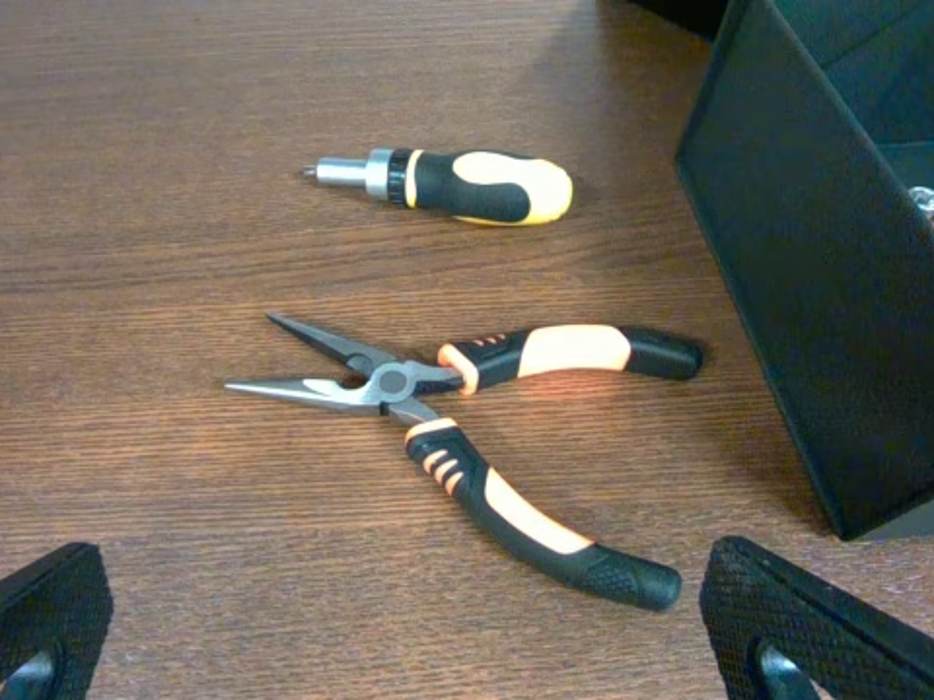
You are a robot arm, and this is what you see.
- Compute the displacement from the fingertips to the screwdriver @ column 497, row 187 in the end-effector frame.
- 35 mm right; 20 mm up; 183 mm forward
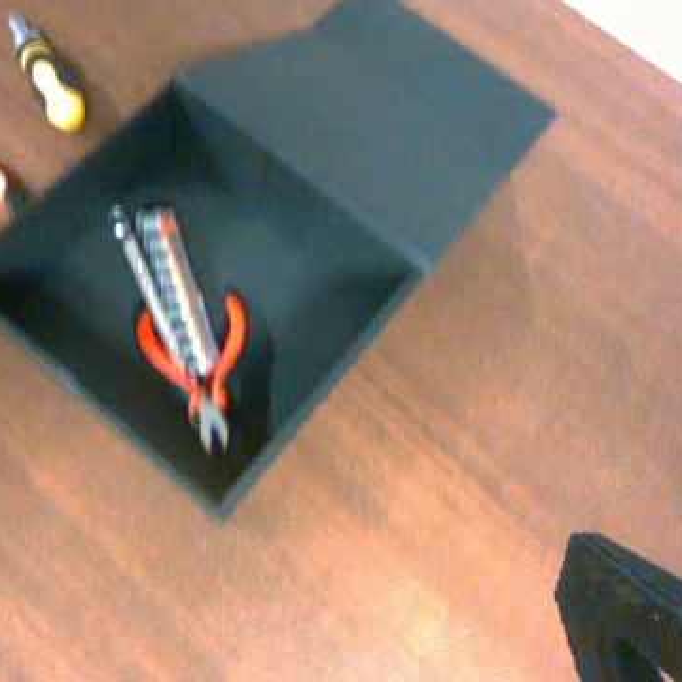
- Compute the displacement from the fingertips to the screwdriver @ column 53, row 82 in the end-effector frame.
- 150 mm left; 57 mm up; 397 mm forward
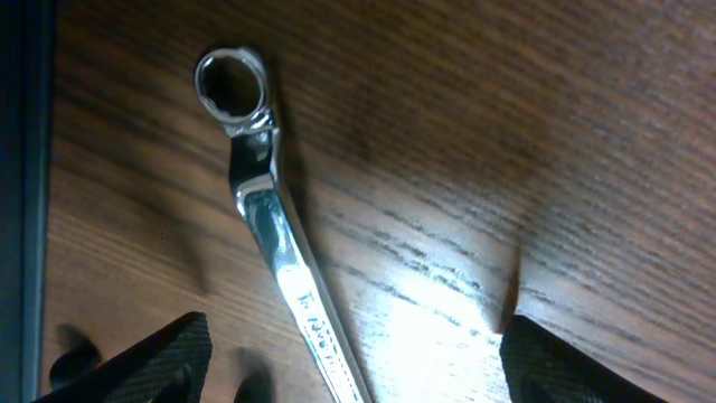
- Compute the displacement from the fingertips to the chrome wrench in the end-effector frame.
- 26 mm left; 61 mm up; 9 mm forward
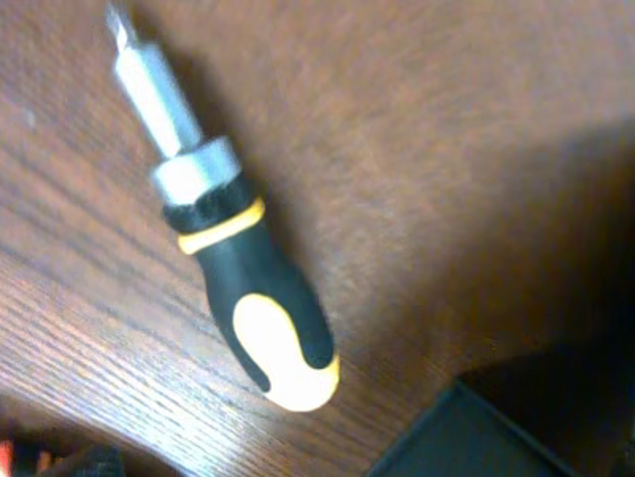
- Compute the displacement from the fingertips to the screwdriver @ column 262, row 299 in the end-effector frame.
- 28 mm left; 8 mm up; 52 mm forward
